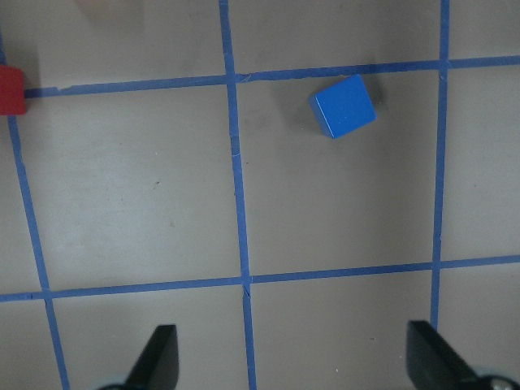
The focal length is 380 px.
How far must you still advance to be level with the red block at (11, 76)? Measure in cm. 24 cm
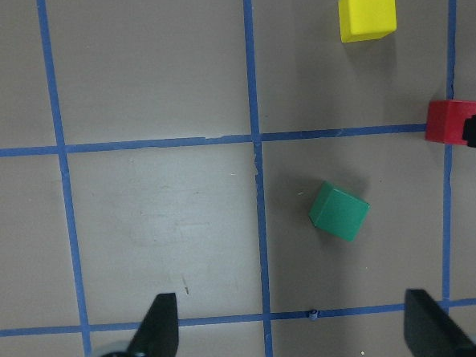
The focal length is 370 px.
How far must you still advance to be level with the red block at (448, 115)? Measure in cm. 26 cm
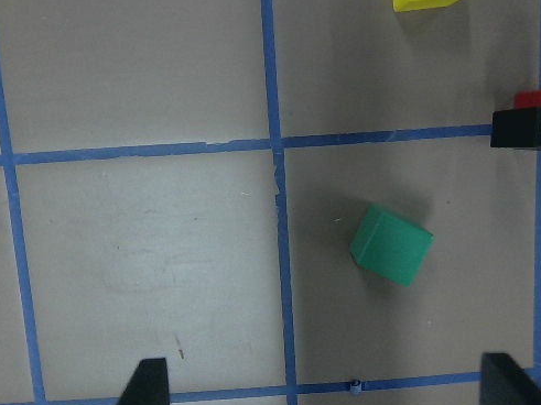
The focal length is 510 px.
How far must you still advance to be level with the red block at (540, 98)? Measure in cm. 26 cm
